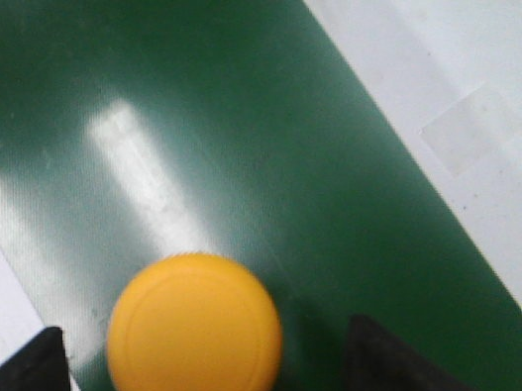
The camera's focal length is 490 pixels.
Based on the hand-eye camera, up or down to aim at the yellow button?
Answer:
Up.
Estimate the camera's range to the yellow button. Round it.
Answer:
9 centimeters.
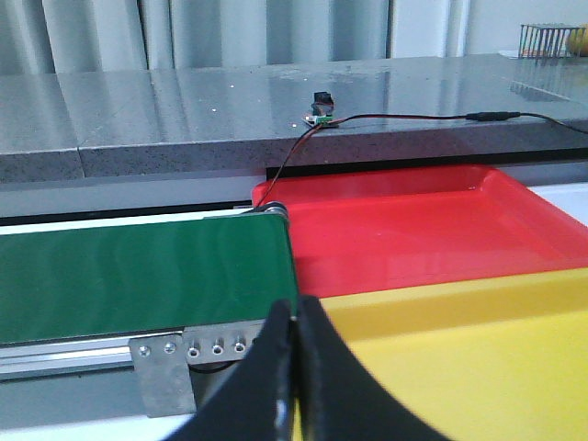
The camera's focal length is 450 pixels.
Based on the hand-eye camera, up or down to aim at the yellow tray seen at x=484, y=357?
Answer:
Down.
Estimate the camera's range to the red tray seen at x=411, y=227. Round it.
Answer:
53 centimeters.
